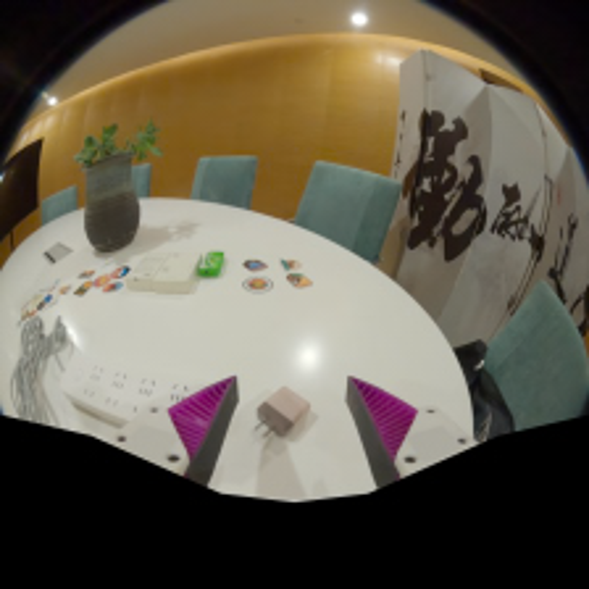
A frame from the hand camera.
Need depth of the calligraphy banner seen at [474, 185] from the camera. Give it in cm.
77.0
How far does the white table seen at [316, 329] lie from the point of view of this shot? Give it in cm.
35.6
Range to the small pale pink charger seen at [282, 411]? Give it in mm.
208
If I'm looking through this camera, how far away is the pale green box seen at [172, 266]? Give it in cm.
41.4
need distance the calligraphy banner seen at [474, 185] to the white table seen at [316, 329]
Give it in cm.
112.9
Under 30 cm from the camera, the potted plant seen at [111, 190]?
no
